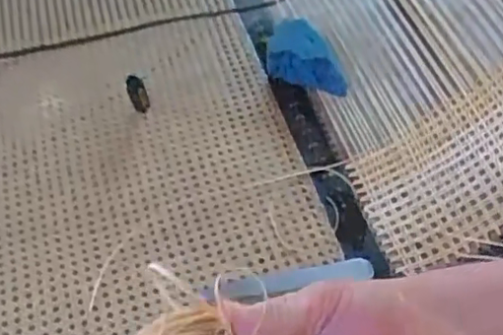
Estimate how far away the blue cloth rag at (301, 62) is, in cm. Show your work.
Edge pixels: (265, 67), (341, 67)
Physical size ≈ 9.8 cm
Size in pixels = 341 − 265 = 76 px
Focal length ≈ 600 px
Distance = focal length × physical size / size in pixels = 600 × 9.8 / 76 = 77.4 cm
